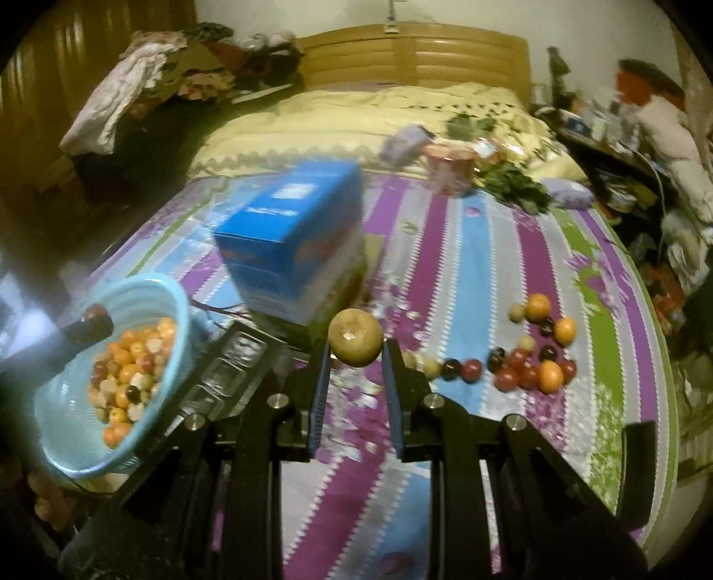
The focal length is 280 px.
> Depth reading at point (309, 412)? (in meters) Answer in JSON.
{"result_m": 0.076}
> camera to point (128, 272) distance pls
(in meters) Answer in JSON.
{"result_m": 0.535}
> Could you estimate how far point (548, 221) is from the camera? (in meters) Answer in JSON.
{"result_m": 0.483}
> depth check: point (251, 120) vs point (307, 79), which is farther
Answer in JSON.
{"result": "point (307, 79)"}
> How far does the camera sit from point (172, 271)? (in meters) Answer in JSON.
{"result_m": 0.508}
